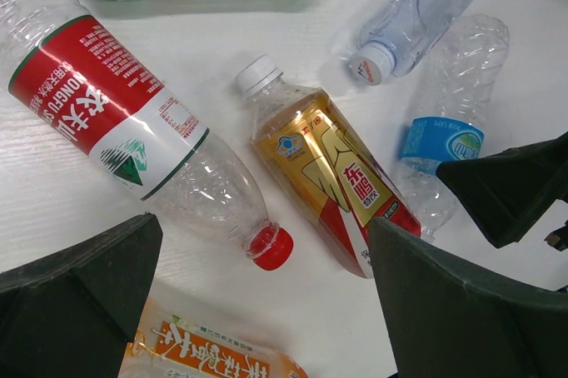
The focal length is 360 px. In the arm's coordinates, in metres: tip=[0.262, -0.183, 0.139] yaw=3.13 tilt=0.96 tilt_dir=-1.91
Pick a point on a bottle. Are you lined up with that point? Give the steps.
Bottle: pixel (32, 38)
Spot straight below the gripper: (214, 208)
Gap right in the picture: about -0.094 m
Gap up in the picture: about 0.085 m
Picture right, in the arm's axes = (cos(yaw), sin(yaw)) = (cos(3.13), sin(3.13)) = (-1.000, 0.012)
Picture up, in the arm's axes = (-sin(yaw), cos(yaw)) = (-0.012, -1.000)
Move = gap right * picture right + gap up * picture up = -0.094 * (-1.000, 0.012) + 0.085 * (-0.012, -1.000) = (0.093, -0.086) m
Goal = tip + move = (0.262, -0.183) + (0.093, -0.086) = (0.355, -0.269) m
Distance to move = sqrt(0.093^2 + (-0.086)^2) = 0.127 m
Lined up (within 0.02 m)? 0.127 >= 0.02, so no
